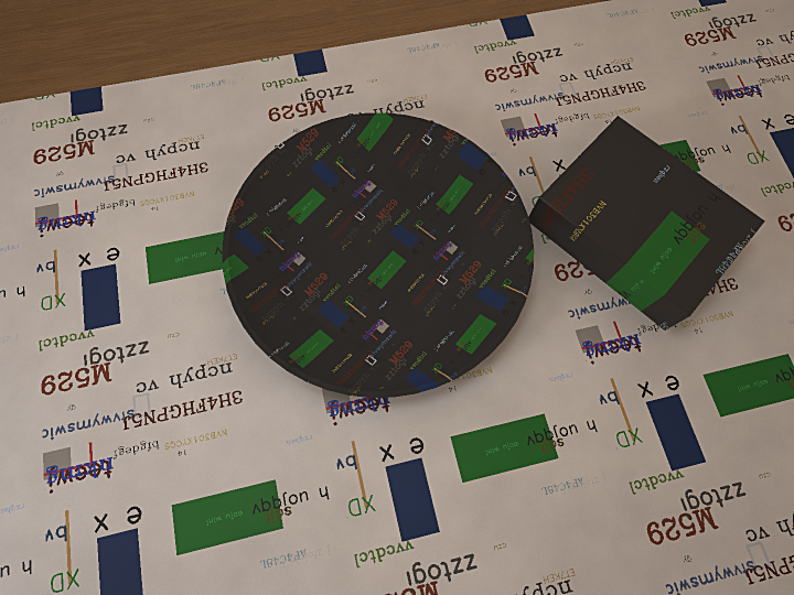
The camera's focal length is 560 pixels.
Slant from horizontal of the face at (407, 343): 18°
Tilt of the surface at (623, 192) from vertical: 90°
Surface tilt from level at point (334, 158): 21°
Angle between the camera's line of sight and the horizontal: 71°
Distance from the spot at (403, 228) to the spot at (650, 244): 16 centimeters
